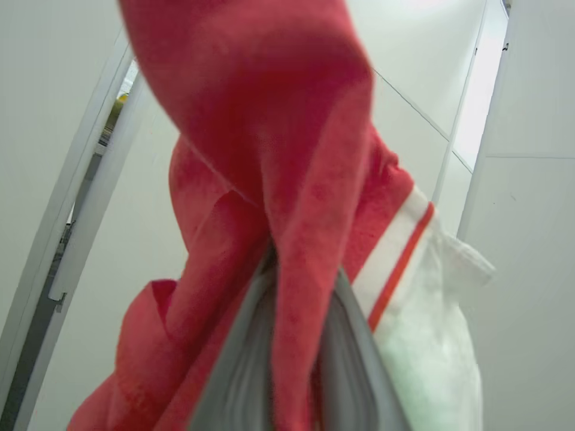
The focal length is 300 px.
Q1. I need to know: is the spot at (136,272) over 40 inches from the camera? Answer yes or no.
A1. no

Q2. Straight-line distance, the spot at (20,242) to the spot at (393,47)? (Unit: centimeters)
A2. 87.3 centimeters

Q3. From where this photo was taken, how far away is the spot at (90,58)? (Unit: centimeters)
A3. 46.3 centimeters

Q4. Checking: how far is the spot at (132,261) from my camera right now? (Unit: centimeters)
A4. 54.6 centimeters

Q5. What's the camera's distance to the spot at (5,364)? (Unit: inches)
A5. 17.9 inches

